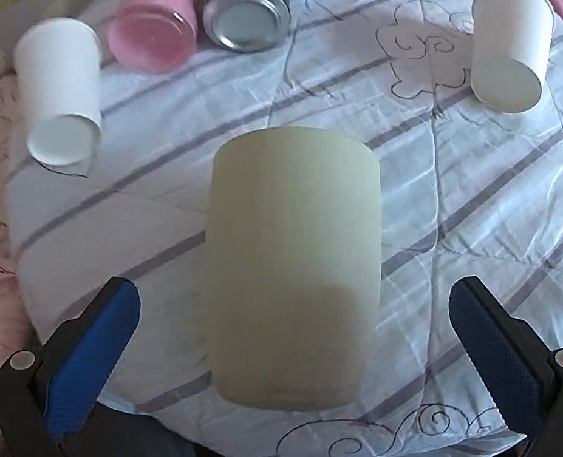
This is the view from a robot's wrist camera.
**How far apart are point 430,227 and point 166,56 in real space, point to point in centimeters?**
roughly 21.9 cm

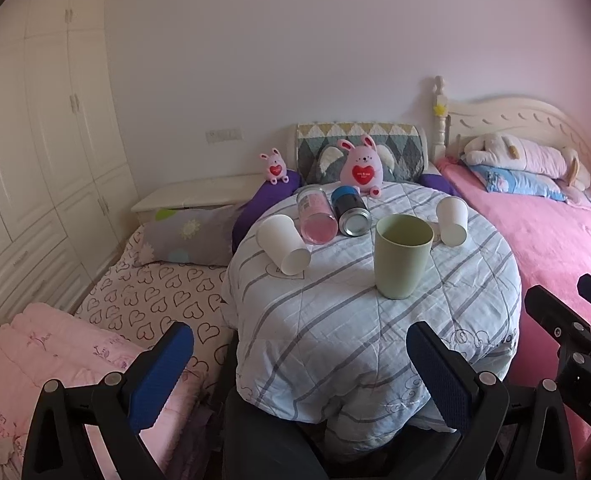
**How far apart are point 332,176 and point 407,456 in real space, point to point in centimeters?**
roughly 110.9 cm

